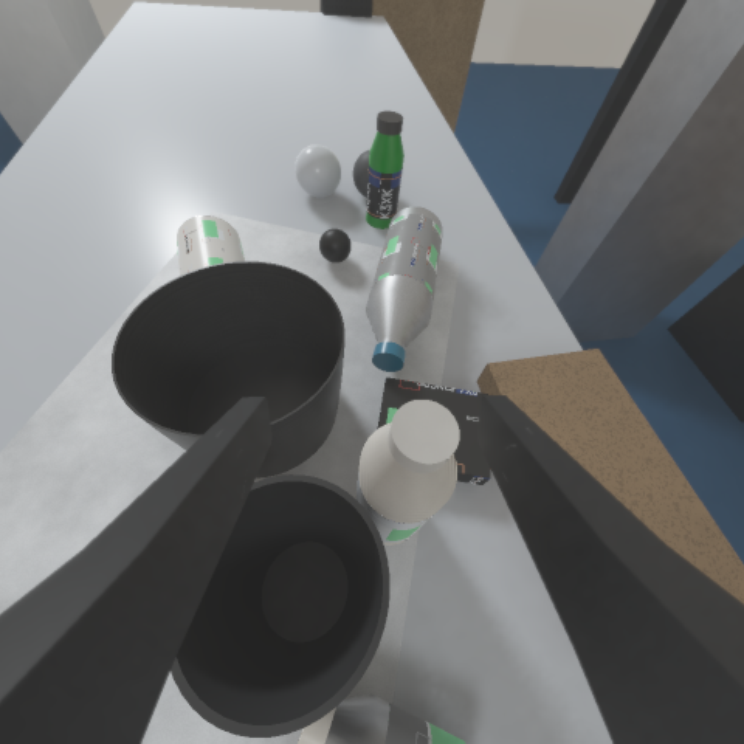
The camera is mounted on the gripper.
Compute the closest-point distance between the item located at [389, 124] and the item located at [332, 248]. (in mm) 68 mm
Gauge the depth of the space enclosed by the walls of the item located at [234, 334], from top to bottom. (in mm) 101 mm
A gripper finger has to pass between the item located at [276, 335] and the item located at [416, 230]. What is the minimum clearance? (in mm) 33 mm
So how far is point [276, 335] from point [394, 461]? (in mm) 226 mm
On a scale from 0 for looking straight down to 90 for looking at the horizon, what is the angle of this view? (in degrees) 33 degrees
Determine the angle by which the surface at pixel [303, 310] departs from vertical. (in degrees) 4 degrees
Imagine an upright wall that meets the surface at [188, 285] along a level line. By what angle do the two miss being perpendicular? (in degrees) 88 degrees
